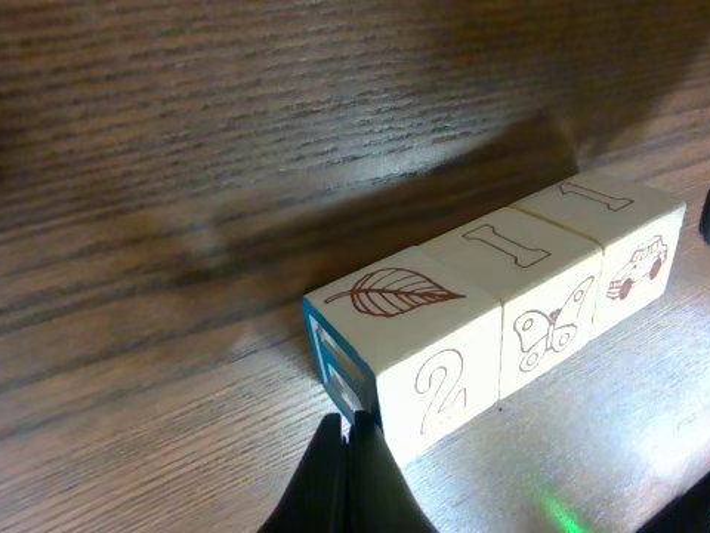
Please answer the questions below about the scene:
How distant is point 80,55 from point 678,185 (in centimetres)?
18.8

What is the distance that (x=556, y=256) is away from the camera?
0.104m

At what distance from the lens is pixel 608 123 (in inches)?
5.41

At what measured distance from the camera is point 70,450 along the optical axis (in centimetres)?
9.3

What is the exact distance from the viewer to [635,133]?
146mm

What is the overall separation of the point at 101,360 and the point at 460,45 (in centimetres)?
9.5

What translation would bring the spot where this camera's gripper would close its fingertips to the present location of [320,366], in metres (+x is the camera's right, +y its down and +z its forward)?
(-0.007, -0.010, 0.018)

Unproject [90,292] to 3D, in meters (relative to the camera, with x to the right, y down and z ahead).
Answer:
(-0.046, 0.004, 0.082)

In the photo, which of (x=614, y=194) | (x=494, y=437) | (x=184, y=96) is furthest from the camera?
(x=494, y=437)

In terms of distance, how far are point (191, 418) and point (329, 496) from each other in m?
0.052

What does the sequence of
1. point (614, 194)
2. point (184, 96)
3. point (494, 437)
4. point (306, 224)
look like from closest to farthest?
1. point (184, 96)
2. point (306, 224)
3. point (614, 194)
4. point (494, 437)

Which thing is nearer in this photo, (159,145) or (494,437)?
(159,145)

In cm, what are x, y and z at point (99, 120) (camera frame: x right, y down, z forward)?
(-3.9, -2.2, 7.3)

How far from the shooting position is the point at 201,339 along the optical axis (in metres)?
0.098

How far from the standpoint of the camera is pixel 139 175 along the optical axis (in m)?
0.079

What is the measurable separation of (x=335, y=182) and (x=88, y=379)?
60 mm

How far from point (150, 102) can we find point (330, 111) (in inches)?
1.28

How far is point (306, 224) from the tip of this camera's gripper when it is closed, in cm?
4.4

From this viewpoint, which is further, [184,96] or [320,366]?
[320,366]

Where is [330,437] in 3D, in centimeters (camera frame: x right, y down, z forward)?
(-0.4, 2.9, 8.1)

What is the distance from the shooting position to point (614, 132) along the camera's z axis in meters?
0.141

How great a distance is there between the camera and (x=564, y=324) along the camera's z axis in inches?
4.26

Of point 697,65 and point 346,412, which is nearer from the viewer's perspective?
point 346,412

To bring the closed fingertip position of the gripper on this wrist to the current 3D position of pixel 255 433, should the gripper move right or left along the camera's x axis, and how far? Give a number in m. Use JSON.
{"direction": "left", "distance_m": 0.023}

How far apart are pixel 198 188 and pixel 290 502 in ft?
0.176

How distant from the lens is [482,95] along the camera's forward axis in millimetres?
110

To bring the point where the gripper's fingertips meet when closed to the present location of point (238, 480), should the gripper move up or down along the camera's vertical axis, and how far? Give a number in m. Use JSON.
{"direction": "down", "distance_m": 0.020}
